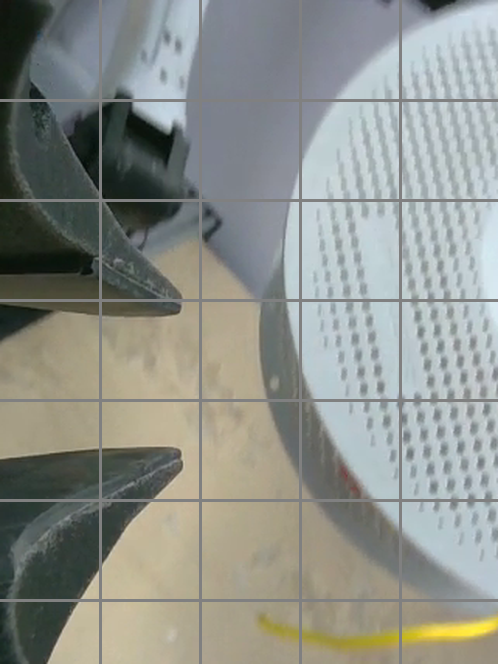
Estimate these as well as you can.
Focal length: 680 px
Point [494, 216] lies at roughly 194 millimeters from the camera.
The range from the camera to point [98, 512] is 93 millimeters.
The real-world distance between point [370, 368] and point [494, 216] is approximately 58 millimeters.
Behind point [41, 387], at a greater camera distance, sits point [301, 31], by 228 millimeters.
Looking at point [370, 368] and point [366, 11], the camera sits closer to point [370, 368].
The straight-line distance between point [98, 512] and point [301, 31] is 702 millimeters.
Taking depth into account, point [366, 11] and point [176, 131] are 296 millimeters apart.
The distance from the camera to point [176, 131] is 497 millimeters.
